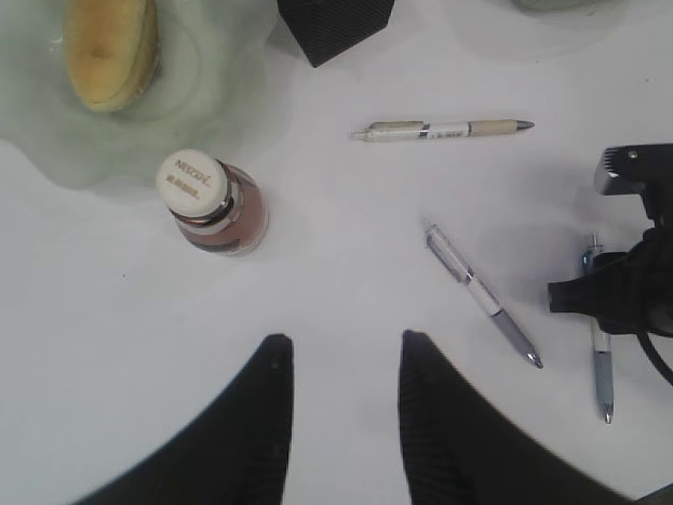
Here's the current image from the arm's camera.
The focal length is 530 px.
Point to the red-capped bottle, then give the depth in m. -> Not in frame
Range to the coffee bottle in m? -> 0.255
